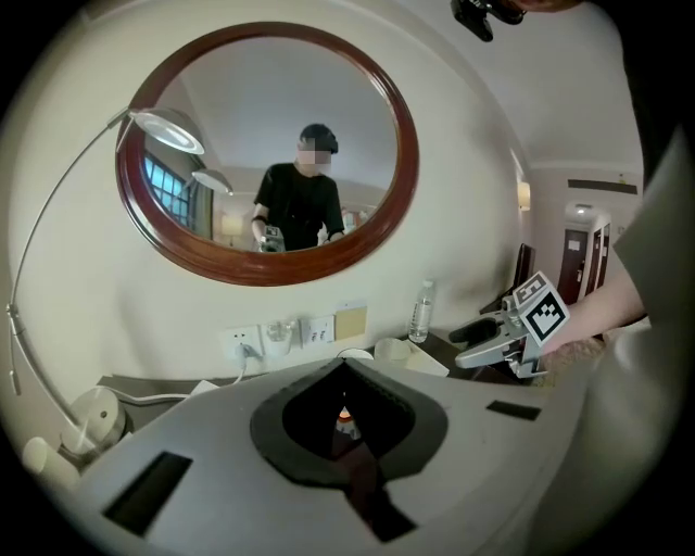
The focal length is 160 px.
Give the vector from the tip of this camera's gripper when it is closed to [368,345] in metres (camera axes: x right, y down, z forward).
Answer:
(0.080, 0.178, 0.402)

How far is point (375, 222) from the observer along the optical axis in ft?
1.33

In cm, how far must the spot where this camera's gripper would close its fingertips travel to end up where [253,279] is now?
27.5

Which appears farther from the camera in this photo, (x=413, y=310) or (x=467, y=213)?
(x=467, y=213)

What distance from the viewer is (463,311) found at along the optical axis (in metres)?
0.80

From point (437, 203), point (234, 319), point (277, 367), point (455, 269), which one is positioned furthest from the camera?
point (455, 269)

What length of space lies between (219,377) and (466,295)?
1110mm

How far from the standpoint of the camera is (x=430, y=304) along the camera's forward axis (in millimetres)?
511

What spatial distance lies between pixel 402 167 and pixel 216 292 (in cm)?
58.0

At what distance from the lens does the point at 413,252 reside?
1.700 ft

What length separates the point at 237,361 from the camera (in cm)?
33.7

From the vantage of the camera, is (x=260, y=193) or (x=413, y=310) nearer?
(x=260, y=193)

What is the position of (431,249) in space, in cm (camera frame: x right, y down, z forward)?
(33.0, -9.7, 55.8)

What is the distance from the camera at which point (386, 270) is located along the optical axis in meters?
0.48

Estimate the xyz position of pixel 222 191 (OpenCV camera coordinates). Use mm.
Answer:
(-240, -168, 266)

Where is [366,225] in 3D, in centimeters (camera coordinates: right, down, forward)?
(6.1, -12.6, 39.9)

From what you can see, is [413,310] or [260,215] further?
[413,310]

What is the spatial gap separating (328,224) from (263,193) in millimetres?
155

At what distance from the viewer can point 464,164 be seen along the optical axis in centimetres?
58.8

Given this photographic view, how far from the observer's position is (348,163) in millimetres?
357

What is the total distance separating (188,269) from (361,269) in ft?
1.30

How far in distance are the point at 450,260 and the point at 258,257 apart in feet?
2.32

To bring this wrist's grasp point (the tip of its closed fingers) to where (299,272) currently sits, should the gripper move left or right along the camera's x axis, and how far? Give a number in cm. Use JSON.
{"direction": "left", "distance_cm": 10.0}

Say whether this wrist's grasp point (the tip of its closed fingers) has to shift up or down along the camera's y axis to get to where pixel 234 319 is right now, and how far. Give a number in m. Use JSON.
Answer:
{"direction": "down", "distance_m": 0.047}

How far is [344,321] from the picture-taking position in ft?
1.49

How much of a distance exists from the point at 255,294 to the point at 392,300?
39.8 centimetres

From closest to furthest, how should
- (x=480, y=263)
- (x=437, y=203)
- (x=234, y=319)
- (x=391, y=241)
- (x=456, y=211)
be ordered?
1. (x=234, y=319)
2. (x=391, y=241)
3. (x=437, y=203)
4. (x=456, y=211)
5. (x=480, y=263)
